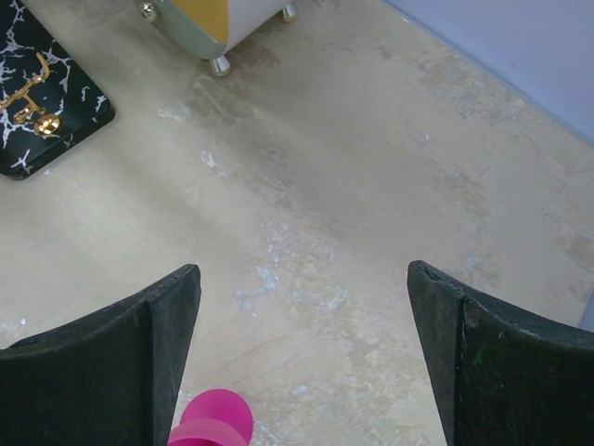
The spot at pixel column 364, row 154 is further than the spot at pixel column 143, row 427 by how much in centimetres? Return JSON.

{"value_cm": 37.0}

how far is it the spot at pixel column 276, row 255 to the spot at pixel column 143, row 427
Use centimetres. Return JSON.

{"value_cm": 32.7}

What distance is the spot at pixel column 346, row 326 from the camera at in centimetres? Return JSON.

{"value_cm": 41.5}

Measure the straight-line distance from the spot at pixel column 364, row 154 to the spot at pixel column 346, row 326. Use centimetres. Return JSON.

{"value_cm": 21.5}

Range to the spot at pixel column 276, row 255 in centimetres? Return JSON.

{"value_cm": 42.4}

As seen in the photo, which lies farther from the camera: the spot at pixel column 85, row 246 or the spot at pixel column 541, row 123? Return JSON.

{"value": "spot at pixel column 541, row 123"}

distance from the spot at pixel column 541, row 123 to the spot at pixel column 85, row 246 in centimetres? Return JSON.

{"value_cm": 61.7}

